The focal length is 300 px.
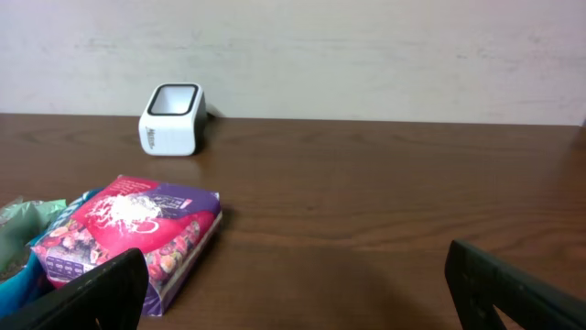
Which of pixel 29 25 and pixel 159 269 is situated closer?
pixel 159 269

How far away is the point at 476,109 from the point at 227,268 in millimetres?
568

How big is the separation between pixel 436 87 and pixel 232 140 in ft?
1.325

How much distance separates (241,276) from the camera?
290 mm

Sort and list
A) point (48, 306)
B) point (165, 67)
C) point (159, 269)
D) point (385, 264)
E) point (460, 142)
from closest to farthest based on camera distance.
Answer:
point (48, 306), point (159, 269), point (385, 264), point (460, 142), point (165, 67)

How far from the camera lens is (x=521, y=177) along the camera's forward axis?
0.440 meters

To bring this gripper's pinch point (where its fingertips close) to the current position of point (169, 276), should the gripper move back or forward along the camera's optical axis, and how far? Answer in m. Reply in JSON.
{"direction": "forward", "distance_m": 0.146}

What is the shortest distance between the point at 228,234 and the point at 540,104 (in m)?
0.645

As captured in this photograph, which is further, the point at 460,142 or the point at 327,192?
the point at 460,142

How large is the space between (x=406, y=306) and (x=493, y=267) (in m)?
0.217

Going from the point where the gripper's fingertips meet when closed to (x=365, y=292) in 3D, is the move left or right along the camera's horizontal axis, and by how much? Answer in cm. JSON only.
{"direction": "right", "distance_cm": 7.0}

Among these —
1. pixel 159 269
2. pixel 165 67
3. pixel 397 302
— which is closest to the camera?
pixel 159 269

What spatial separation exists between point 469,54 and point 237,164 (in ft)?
1.521

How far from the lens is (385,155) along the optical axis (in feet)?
1.615

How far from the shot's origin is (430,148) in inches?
20.14

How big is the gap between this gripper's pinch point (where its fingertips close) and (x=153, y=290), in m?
0.183

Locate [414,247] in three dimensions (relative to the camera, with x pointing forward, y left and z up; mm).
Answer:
(321, -134, -91)

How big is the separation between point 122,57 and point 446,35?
0.607 metres

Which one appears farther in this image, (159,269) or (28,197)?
(28,197)

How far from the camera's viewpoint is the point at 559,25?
0.510m

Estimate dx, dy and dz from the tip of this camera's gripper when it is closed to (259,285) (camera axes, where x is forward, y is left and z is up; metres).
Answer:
(0.187, 0.029, -0.081)

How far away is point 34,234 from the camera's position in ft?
0.984

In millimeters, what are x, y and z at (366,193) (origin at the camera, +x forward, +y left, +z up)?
(403, -104, -41)

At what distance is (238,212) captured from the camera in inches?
14.62

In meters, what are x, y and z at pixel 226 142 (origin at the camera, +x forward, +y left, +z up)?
(0.530, 0.113, 0.038)

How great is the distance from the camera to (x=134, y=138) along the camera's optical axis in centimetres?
54.4

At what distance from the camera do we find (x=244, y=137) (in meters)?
0.548
